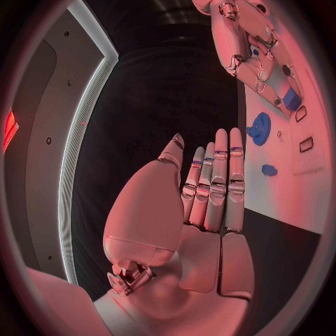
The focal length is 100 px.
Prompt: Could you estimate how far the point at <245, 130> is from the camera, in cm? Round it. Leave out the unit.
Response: 23

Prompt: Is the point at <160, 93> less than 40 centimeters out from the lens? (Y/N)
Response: N.

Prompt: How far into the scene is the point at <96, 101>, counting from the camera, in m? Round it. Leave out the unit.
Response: 0.84

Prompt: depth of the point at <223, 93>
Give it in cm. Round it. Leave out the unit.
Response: 58

